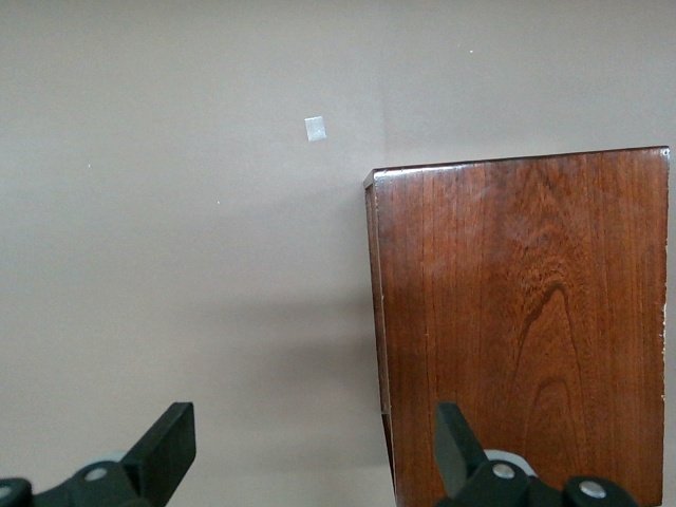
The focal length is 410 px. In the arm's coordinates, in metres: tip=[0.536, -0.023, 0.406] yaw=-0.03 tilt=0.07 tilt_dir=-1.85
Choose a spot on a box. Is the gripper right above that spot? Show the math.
Box: at (527, 316)
Spot straight below the gripper: (339, 257)
Error right in the picture: about 0.176 m
Error up in the picture: about -0.026 m
Picture right, in the arm's axes = (cos(yaw), sin(yaw)) = (cos(-0.03), sin(-0.03)) = (1.000, -0.030)
Picture up, in the arm's axes = (-sin(yaw), cos(yaw)) = (0.030, 1.000)
Move = error right * picture right + error up * picture up = 0.176 * (1.000, -0.030) + (-0.026) * (0.030, 1.000) = (0.175, -0.031) m
Target = tip + move = (0.536, -0.023) + (0.175, -0.031) = (0.711, -0.054) m
Distance to move = sqrt(0.175^2 + (-0.031)^2) = 0.178 m
Lined up (within 0.02 m)? 0.178 >= 0.02, so no
